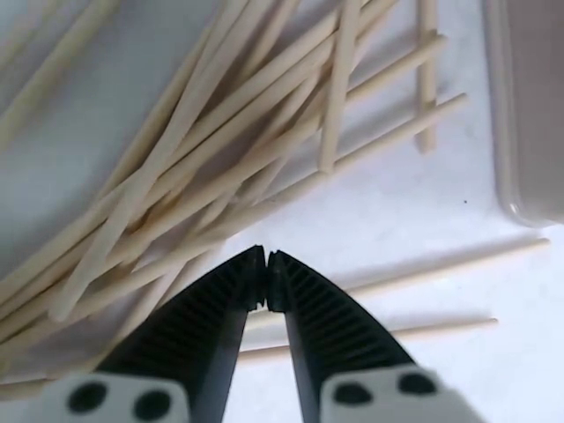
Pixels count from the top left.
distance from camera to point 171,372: 8.3 cm.
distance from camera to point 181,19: 12.9 cm.
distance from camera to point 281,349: 15.2 cm.
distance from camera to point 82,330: 14.0 cm.
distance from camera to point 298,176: 14.5 cm.
